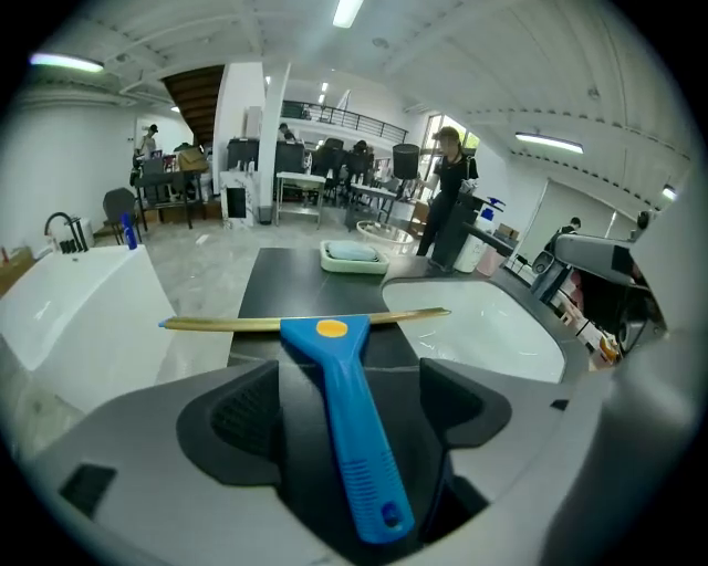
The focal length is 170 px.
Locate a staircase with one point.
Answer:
[194,94]

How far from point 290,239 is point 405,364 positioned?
247.6cm

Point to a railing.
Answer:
(333,112)

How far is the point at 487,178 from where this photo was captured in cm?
369.4

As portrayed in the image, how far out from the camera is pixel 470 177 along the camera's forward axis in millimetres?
1204

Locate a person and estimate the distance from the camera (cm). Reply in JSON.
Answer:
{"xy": [453, 189], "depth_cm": 134.4}

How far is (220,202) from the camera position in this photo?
7.798ft

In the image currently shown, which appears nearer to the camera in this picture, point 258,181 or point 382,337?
point 382,337

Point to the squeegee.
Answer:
(337, 388)

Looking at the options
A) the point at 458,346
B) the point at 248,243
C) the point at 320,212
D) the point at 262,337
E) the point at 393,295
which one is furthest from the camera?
the point at 320,212

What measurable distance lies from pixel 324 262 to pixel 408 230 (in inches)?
149.61

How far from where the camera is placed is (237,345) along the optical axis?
0.488 ft

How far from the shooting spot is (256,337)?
16.3 centimetres

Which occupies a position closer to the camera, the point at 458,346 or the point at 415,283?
the point at 458,346

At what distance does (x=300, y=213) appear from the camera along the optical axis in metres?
3.366

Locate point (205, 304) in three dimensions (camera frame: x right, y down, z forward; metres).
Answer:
(-1.234, 0.200, 1.137)

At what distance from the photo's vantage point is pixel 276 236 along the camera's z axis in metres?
2.345

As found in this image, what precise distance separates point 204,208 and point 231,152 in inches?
44.43

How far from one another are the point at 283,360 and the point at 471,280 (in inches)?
19.03

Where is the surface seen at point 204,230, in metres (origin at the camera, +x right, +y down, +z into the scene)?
(-2.355, -0.801, 2.097)

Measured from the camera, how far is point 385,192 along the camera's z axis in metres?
2.838
